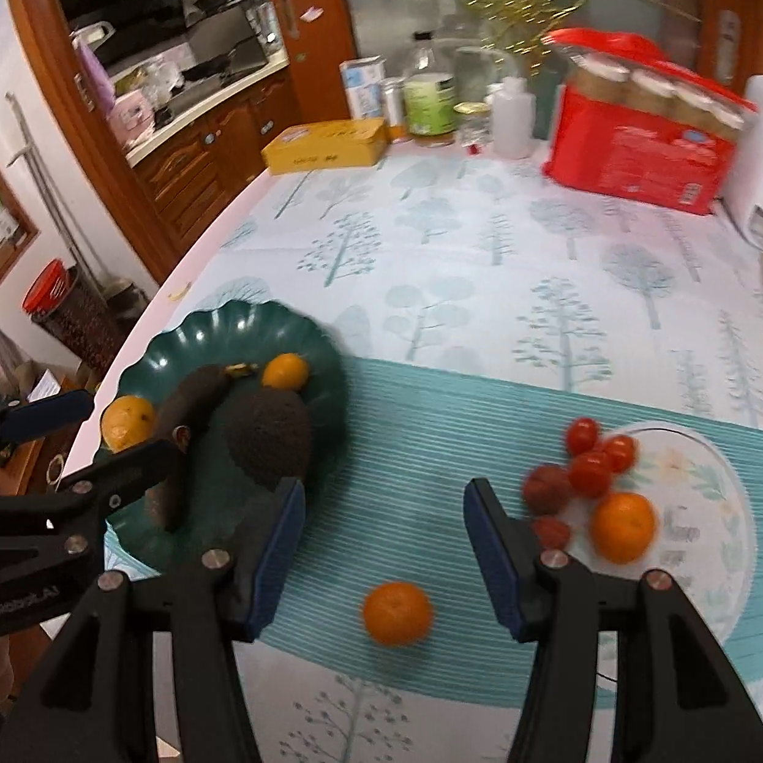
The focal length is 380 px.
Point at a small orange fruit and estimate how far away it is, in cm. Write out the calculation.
Position in the image: (285, 372)
Edge pixels: (264, 368), (309, 374)
Size in the image = sqrt((309 - 264)^2 + (374 - 368)^2) = 45 px
True size ≈ 3.4 cm
Depth = focal length * true size / size in the image = 380 * 3.4 / 45 = 28.7 cm
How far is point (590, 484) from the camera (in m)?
0.20
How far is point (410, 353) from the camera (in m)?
0.30
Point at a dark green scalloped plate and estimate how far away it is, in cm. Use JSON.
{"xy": [234, 333], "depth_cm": 31.8}
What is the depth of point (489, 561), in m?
0.09
